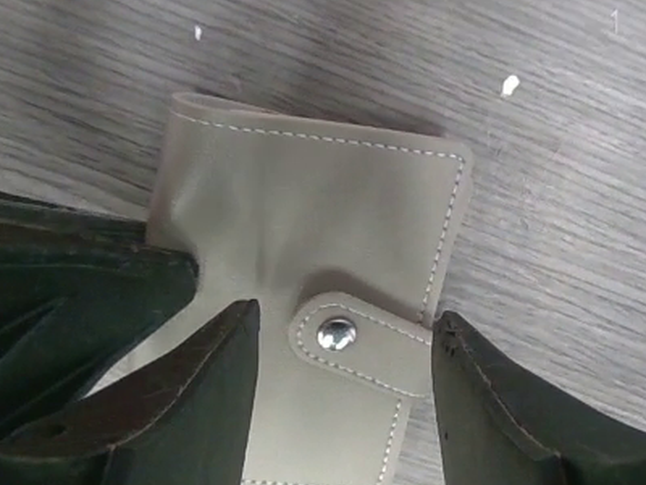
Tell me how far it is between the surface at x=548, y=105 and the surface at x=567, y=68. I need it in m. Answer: About 0.010m.
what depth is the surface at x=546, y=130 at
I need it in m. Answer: About 0.162m.
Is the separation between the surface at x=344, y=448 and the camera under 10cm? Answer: No.
